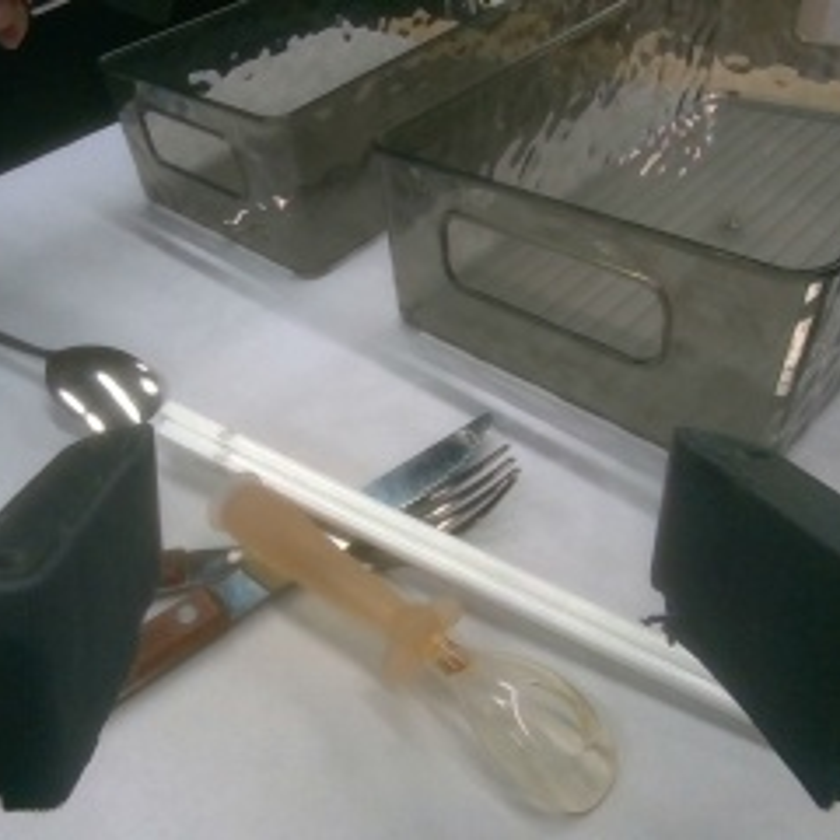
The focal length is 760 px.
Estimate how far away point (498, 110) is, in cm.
30.5
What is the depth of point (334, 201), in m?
0.335
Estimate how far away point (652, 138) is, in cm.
38.6
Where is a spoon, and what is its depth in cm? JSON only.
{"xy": [537, 726], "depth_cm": 18.2}
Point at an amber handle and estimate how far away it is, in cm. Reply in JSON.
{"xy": [194, 621], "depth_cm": 21.2}
